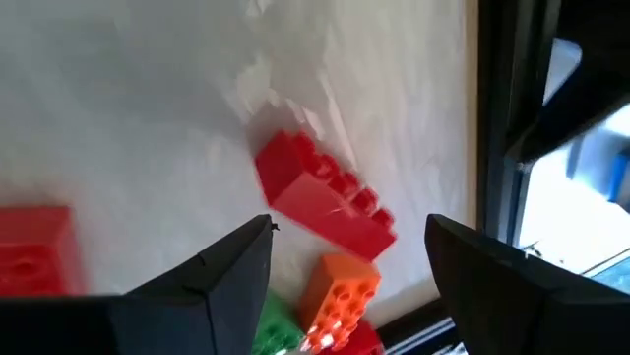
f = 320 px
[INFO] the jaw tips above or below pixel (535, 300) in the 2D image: above
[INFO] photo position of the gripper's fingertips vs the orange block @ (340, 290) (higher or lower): higher
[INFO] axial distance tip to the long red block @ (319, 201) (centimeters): 1.1
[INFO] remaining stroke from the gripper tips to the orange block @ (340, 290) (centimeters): 4.7
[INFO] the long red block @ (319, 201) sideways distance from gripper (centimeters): left 0.8
